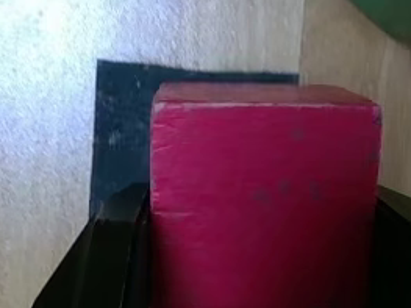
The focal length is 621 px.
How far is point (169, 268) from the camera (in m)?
0.11
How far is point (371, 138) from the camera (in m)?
0.11
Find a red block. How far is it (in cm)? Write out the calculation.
Location: (264, 199)
Edge pixels: (150, 201), (375, 201)
Apparent span = 375 - 150 = 225 px
True span ~ 4.0 cm
Distance from the camera = focal length * true span / apparent span = 621 * 4.0 / 225 = 11.0 cm
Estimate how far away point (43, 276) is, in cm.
15.7
